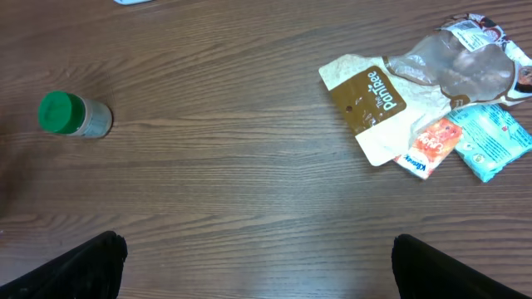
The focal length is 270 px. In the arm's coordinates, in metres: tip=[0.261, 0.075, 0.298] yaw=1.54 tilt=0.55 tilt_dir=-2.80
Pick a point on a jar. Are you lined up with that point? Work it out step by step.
Jar: at (75, 115)
Spot straight below the gripper: (309, 190)
Error right in the picture ≈ -0.351 m
Error up in the picture ≈ 0.109 m
Picture right, in the arm's axes = (cos(yaw), sin(yaw)) = (cos(1.54), sin(1.54)) = (0.031, 1.000)
Picture up, in the arm's axes = (-sin(yaw), cos(yaw)) = (-1.000, 0.031)
Move = error right × picture right + error up × picture up = -0.351 × (0.031, 1.000) + 0.109 × (-1.000, 0.031) = (-0.120, -0.348) m
Target = tip + move = (0.261, 0.075) + (-0.120, -0.348) = (0.141, -0.273) m
Distance to move = √((-0.120)² + (-0.348)²) = 0.368 m
Lined up (within 0.02 m)? 0.368 ≥ 0.02, so no
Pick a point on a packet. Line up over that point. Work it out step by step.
Packet: at (495, 141)
Spot straight below the gripper: (309, 190)
Error right in the picture ≈ 0.222 m
Error up in the picture ≈ 0.066 m
Picture right, in the arm's axes = (cos(yaw), sin(yaw)) = (cos(1.54), sin(1.54)) = (0.031, 1.000)
Picture up, in the arm's axes = (-sin(yaw), cos(yaw)) = (-1.000, 0.031)
Move = error right × picture right + error up × picture up = 0.222 × (0.031, 1.000) + 0.066 × (-1.000, 0.031) = (-0.059, 0.224) m
Target = tip + move = (0.261, 0.075) + (-0.059, 0.224) = (0.202, 0.299) m
Distance to move = √((-0.059)² + 0.224²) = 0.232 m
Already lined up (within 0.02 m)? 0.232 ≥ 0.02, so no
